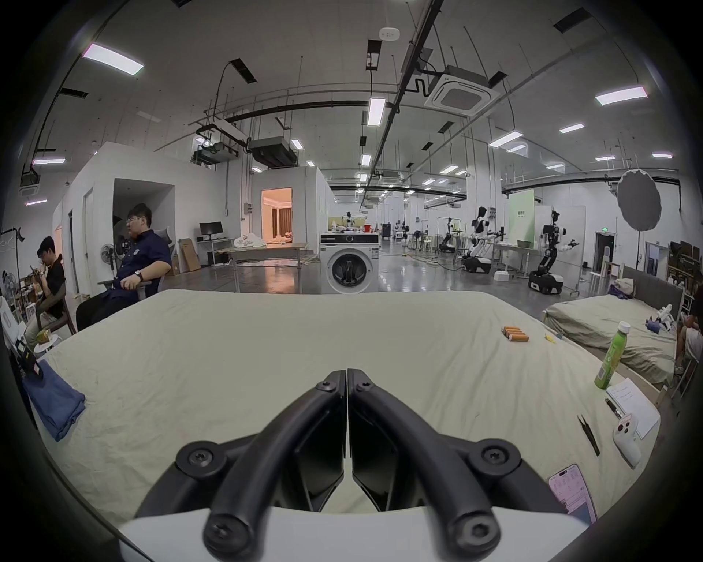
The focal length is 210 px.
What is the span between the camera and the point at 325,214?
745.8 cm

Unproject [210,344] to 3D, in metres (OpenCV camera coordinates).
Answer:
(-0.426, 0.191, 0.517)

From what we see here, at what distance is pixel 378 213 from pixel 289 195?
330.9 cm

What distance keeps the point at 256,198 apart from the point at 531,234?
807.7cm

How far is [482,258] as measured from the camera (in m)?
4.146

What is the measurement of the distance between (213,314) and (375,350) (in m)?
0.663

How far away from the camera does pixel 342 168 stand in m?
7.953

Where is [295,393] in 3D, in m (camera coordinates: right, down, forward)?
(-0.114, 0.227, 0.375)

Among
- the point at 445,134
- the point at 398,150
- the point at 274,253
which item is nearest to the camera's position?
the point at 274,253

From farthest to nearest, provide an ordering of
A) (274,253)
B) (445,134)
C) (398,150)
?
(398,150) → (445,134) → (274,253)

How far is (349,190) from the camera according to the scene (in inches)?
297.78

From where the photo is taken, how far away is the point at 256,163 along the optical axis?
20.599 ft

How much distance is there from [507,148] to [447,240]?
16.947 ft

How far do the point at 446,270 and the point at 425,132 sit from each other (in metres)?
6.056

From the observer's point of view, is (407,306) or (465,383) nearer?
(465,383)

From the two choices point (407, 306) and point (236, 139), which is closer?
point (407, 306)

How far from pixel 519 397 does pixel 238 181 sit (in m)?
7.340

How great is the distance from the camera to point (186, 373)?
0.375m

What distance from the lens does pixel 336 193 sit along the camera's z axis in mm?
7638

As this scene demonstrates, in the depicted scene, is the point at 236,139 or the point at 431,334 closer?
the point at 431,334

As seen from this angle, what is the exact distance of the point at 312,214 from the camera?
6.512m

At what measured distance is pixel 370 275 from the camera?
2.077 m

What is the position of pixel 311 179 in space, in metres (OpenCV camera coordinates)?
(-1.326, -3.335, 6.229)
